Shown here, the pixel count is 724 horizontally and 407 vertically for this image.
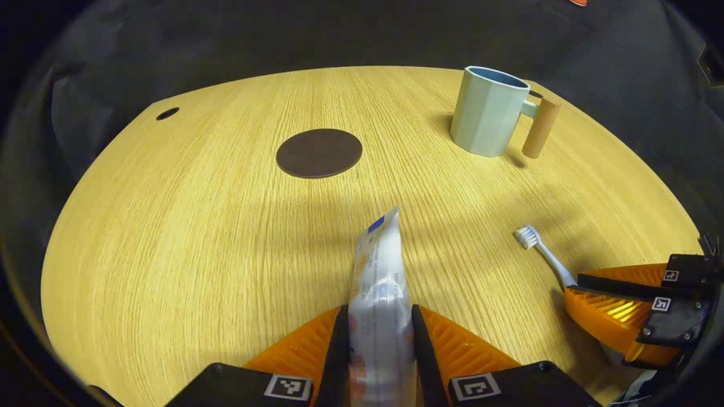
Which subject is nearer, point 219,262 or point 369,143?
point 219,262

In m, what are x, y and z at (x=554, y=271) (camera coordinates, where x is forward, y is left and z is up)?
(0.156, -0.153, -0.063)

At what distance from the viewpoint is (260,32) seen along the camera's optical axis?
415 mm

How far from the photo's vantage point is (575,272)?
0.152 metres

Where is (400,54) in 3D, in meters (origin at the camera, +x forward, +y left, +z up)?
(0.521, -0.086, 0.413)

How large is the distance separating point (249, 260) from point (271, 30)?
1.817 feet

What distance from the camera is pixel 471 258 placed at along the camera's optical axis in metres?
0.171

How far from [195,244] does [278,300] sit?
0.097 meters

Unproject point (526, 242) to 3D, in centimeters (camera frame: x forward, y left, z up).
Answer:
(17.3, -13.1, -3.5)

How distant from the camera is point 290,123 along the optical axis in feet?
1.035

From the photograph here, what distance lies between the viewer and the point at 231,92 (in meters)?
0.441

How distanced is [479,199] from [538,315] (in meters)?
0.125

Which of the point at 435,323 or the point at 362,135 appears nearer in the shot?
the point at 435,323

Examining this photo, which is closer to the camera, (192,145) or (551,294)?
(551,294)

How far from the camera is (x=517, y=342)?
4.79 inches

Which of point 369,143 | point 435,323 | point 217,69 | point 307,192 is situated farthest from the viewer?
point 217,69

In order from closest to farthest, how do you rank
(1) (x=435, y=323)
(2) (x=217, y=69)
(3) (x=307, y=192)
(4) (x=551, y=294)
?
(1) (x=435, y=323) < (4) (x=551, y=294) < (3) (x=307, y=192) < (2) (x=217, y=69)

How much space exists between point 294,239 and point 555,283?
0.682 ft

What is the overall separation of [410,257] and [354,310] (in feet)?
0.239

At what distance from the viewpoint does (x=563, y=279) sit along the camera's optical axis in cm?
14.5

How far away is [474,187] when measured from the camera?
224mm

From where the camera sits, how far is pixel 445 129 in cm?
29.9

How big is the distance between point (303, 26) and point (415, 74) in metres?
0.282
